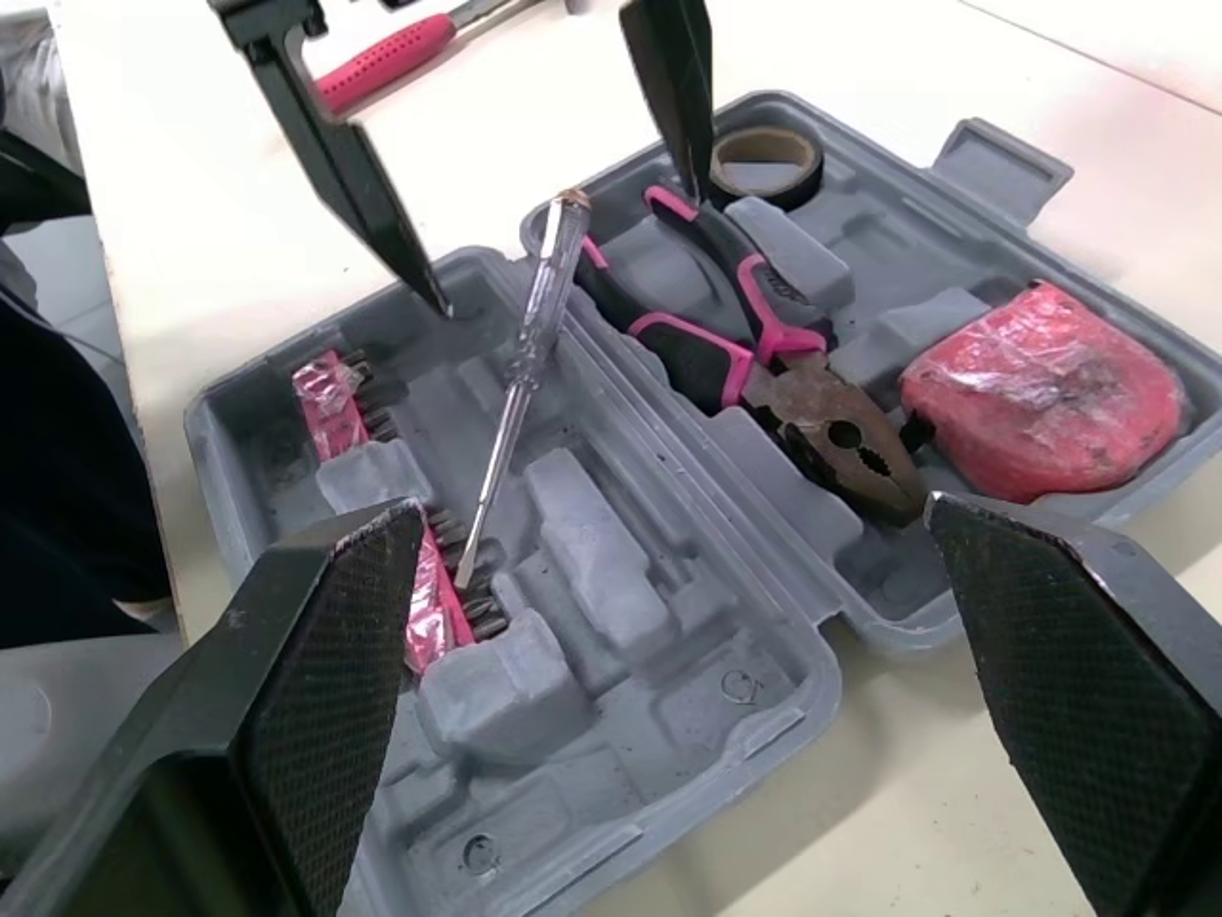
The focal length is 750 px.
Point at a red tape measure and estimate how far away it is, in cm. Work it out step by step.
Position in the image: (1043, 390)
Endpoints: (976, 320), (1122, 484)
Apparent size = √((1122 - 976)² + (484 - 320)²) = 220 px
Physical size ≈ 5.7 cm
Distance from the camera = focal length · physical size / apparent size = 750 · 5.7 / 220 = 19.4 cm
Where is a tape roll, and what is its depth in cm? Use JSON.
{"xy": [770, 165], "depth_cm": 27.1}
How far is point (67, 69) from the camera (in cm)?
45.2
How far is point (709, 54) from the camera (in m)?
0.180
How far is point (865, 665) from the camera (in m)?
0.174
